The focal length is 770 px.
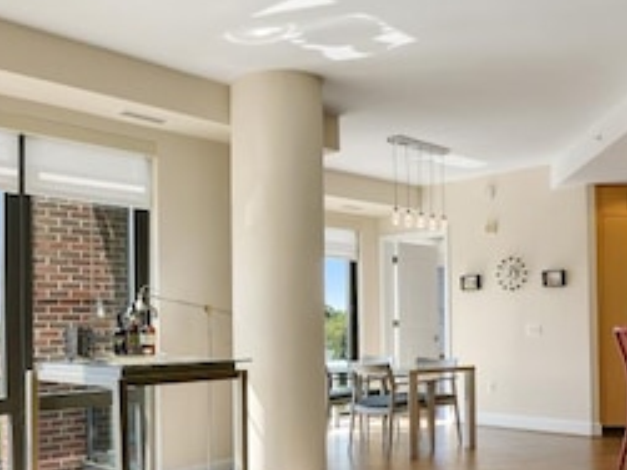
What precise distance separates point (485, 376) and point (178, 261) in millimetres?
4499

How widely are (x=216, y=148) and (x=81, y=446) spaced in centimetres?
252

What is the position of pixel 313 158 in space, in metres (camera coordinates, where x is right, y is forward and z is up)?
(-0.02, 5.31, 0.50)

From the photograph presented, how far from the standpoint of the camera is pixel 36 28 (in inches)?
174

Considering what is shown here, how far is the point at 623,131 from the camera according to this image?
620 centimetres

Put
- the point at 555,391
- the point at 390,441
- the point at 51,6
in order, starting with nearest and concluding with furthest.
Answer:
the point at 51,6 < the point at 390,441 < the point at 555,391

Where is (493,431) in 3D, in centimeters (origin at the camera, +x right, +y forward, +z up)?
(190, 824, -212)

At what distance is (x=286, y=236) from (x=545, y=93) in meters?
2.28

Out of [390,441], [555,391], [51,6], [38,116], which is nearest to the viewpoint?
[51,6]

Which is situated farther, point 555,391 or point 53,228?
point 555,391

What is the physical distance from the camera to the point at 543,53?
5.08 meters

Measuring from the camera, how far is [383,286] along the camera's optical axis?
9629mm

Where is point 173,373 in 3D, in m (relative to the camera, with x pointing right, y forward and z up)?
(-0.79, 4.21, -0.78)

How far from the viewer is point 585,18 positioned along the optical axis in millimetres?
4536

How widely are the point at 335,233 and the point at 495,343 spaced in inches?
88.2

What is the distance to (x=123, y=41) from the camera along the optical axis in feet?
15.3

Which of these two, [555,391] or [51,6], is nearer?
[51,6]

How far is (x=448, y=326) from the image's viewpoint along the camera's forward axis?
927 centimetres

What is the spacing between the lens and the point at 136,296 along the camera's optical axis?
5.56 meters

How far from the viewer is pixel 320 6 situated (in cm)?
424

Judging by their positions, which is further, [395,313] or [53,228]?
[395,313]

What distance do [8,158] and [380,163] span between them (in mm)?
4340

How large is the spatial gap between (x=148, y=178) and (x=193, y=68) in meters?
0.97
